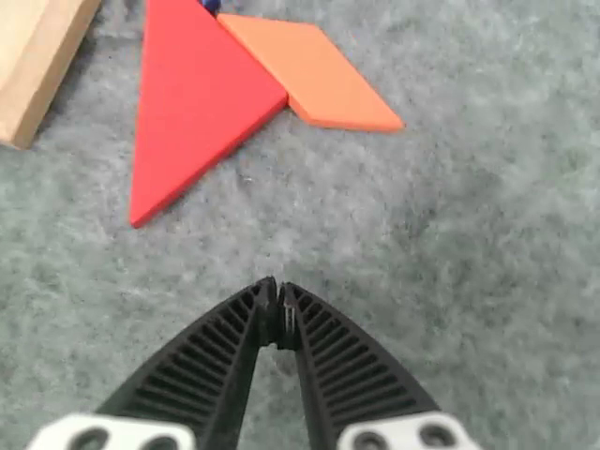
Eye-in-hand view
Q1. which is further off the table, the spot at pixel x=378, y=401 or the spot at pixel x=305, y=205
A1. spot at pixel x=378, y=401

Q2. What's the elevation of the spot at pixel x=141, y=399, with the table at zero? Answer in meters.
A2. 0.058

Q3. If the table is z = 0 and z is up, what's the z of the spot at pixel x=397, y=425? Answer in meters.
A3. 0.071

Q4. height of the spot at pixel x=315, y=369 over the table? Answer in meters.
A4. 0.050

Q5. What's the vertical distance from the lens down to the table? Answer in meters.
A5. 0.146

